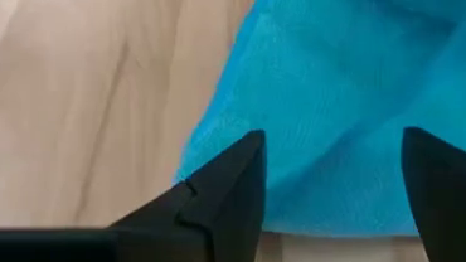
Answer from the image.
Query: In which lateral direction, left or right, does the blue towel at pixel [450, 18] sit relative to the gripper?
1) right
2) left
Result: 1)
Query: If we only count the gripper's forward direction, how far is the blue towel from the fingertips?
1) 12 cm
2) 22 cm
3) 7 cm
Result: 3)
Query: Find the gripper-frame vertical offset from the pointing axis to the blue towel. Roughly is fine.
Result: Up by 2 cm
